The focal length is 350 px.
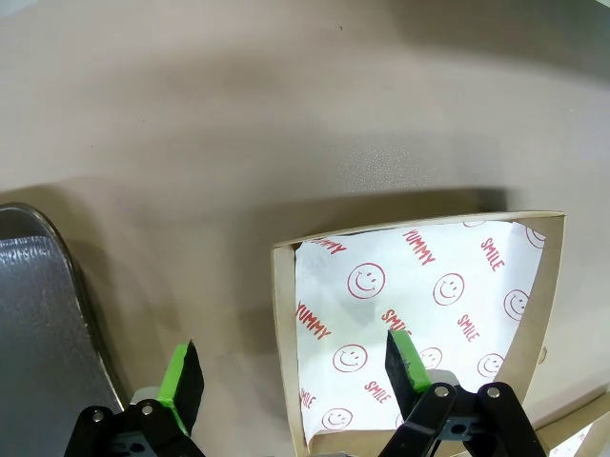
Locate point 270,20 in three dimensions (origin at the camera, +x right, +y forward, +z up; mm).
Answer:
(-12, 127, 92)

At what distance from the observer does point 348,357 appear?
0.172m

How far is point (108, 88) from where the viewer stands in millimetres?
128

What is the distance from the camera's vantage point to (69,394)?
0.162m

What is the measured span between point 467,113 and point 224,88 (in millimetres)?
112

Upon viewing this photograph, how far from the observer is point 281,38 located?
0.130 m

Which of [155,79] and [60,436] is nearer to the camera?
[155,79]

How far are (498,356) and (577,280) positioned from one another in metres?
0.079

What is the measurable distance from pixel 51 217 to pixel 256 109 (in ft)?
0.373

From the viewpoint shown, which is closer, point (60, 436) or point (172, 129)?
point (172, 129)

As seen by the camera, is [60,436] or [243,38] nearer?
[243,38]

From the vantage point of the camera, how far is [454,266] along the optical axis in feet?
0.530

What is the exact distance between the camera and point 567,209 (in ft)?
0.537

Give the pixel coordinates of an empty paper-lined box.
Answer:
[428,287]

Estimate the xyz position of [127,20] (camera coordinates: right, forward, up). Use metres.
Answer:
(-0.077, 0.121, 0.097)

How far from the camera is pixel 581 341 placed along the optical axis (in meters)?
0.196

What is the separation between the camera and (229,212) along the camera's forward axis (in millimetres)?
148
